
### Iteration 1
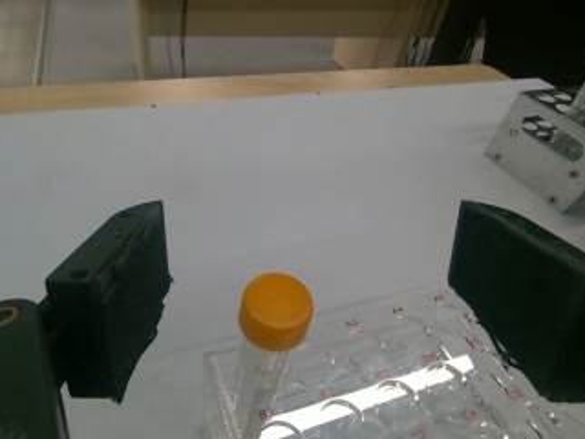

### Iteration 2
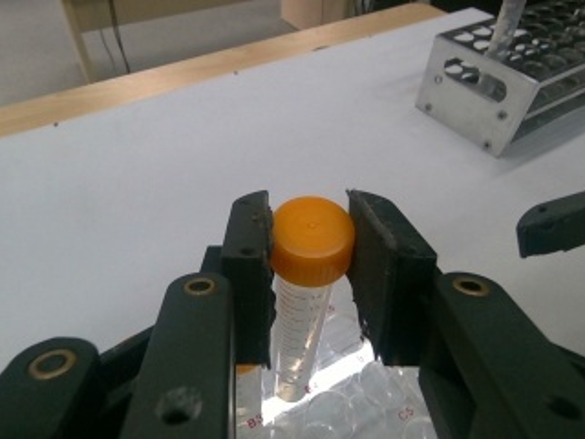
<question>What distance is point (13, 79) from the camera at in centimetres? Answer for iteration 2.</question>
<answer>Its depth is about 175.5 cm.</answer>
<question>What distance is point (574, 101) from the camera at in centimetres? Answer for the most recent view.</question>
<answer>I'd estimate 38.2 cm.</answer>
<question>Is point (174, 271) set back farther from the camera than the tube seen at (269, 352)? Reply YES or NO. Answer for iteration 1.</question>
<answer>YES</answer>
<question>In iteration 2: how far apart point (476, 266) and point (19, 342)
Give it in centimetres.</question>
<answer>Looks like 29.1 cm.</answer>
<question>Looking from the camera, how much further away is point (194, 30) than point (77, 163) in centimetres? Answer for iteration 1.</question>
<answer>Estimated 111.2 cm.</answer>
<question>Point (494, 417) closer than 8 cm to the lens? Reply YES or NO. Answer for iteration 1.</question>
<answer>NO</answer>
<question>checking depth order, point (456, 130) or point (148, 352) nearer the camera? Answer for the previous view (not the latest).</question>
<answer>Point (148, 352) is closer.</answer>
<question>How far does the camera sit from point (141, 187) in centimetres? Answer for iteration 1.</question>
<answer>It's roughly 31.2 cm from the lens.</answer>
